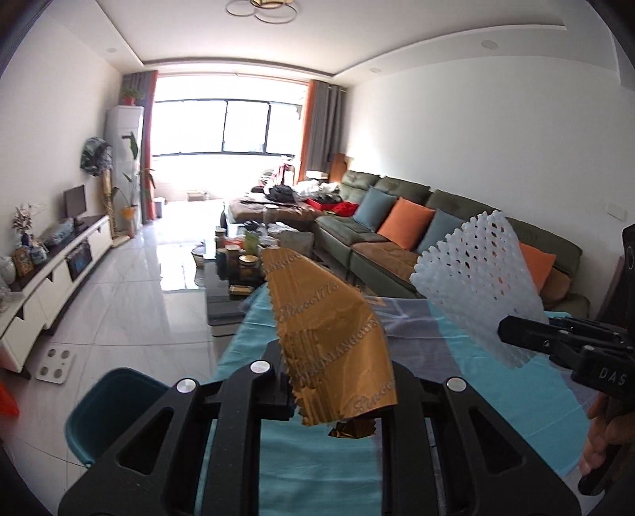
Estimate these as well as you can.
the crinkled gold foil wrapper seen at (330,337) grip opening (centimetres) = 3.2
